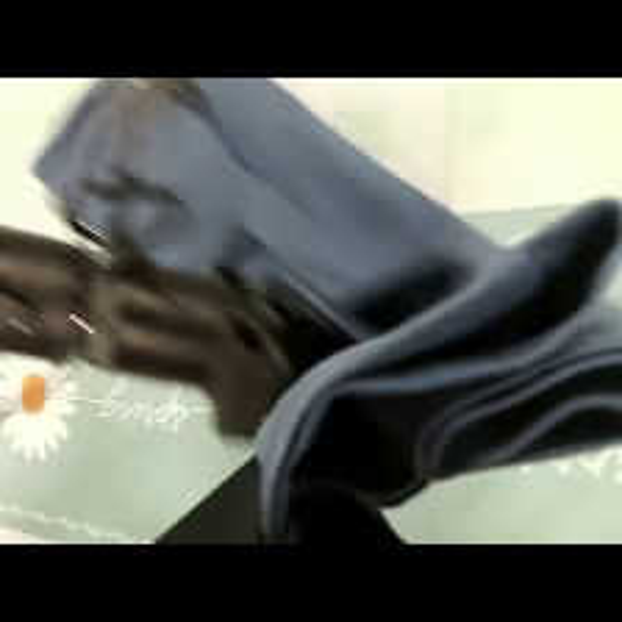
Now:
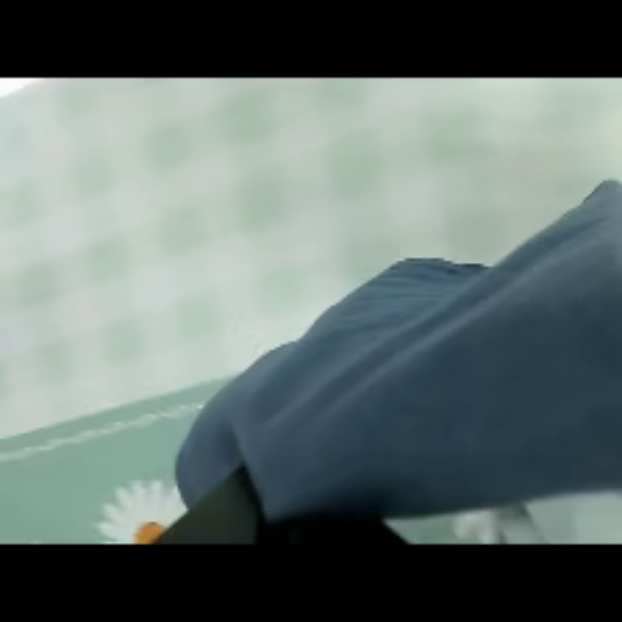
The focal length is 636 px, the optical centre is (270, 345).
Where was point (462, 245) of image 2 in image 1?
out of view
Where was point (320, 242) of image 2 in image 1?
out of view
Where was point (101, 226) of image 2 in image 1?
out of view
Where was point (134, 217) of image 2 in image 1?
out of view
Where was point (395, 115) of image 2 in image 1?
out of view
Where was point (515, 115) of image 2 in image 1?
out of view
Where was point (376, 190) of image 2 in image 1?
out of view
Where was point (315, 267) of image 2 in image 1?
out of view
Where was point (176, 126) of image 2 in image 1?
out of view
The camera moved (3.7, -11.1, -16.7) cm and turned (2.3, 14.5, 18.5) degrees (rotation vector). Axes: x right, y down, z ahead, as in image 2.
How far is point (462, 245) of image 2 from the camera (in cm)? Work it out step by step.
In image 1: out of view, so can't triangulate
Depth by eye ≈ 51.0 cm
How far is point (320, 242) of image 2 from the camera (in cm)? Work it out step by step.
In image 1: out of view, so can't triangulate
Depth by eye ≈ 54.6 cm
